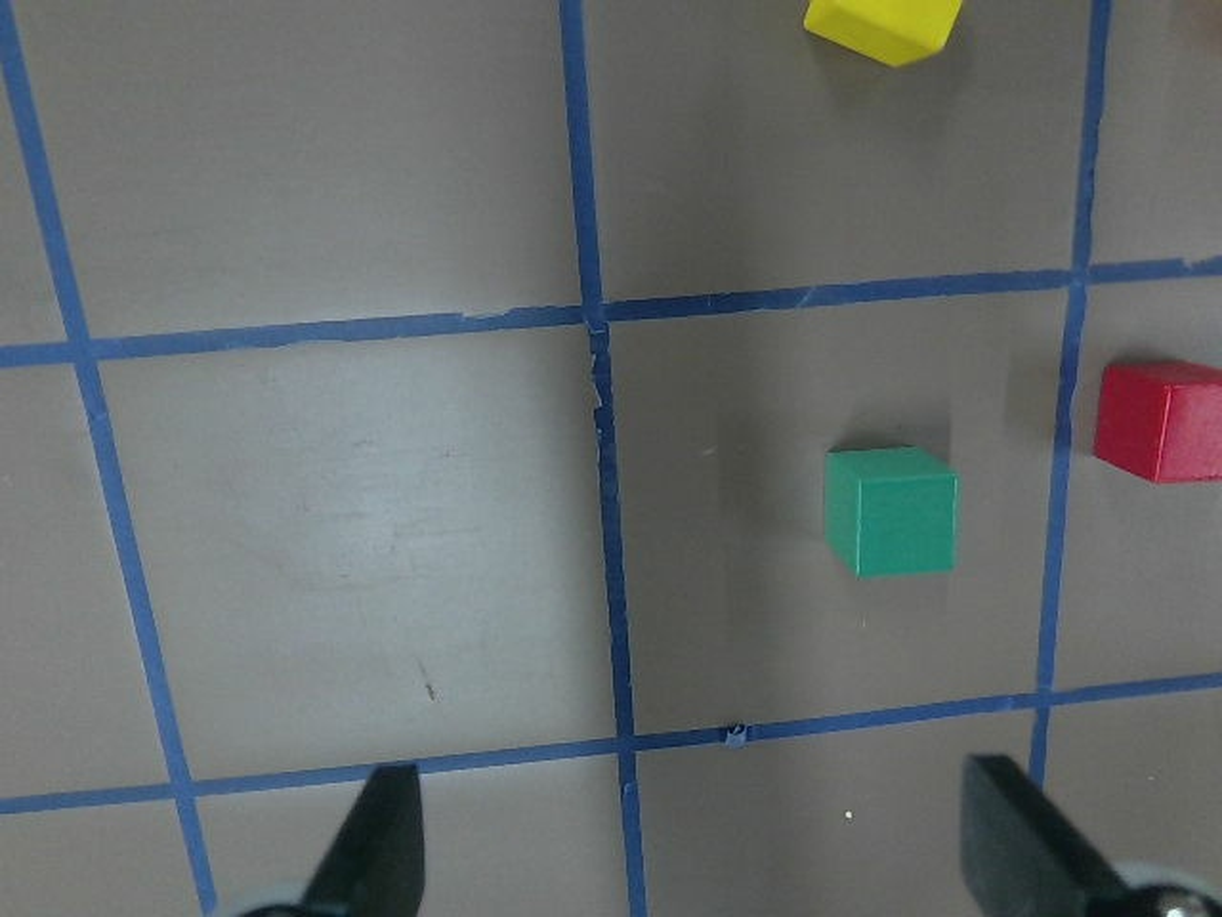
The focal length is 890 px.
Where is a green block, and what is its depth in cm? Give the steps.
Pixel: (888, 497)
Edges: (825, 511), (955, 511)
Size in the image = 955 - 825 = 130 px
Real size ≈ 6.2 cm
Distance = focal length · real size / size in the image = 890 · 6.2 / 130 = 42.4 cm
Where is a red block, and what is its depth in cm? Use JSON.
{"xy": [1159, 409], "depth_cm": 41.3}
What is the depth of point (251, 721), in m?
0.469
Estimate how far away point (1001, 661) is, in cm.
49.7
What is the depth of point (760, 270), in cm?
42.6
